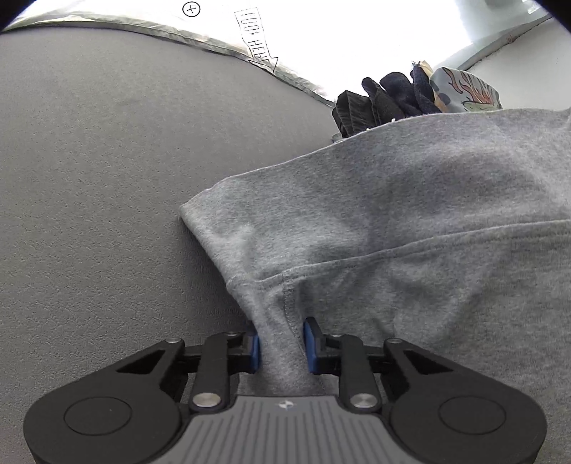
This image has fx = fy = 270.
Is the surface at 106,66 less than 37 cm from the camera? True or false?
True
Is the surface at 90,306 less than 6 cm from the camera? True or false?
False
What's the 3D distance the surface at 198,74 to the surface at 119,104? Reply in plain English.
Straight line: 13.3 cm.
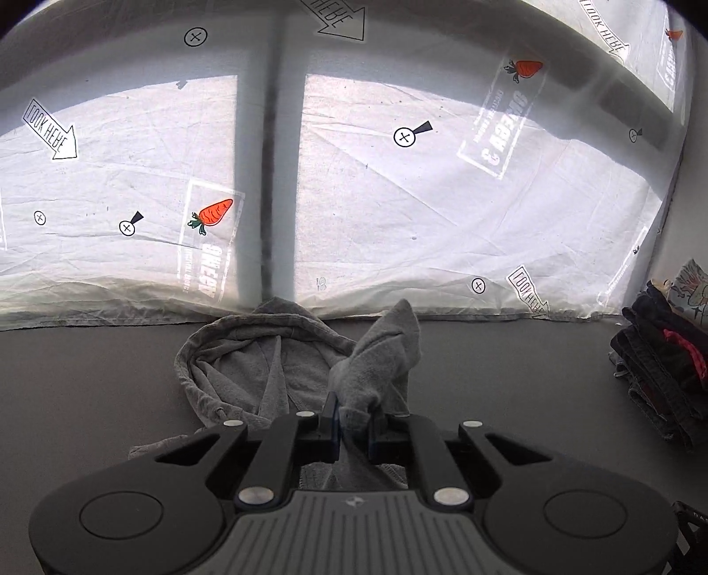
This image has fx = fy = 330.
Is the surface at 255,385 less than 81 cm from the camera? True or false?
True
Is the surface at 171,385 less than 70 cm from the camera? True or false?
True
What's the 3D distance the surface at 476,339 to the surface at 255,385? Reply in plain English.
Straight line: 35.6 cm.
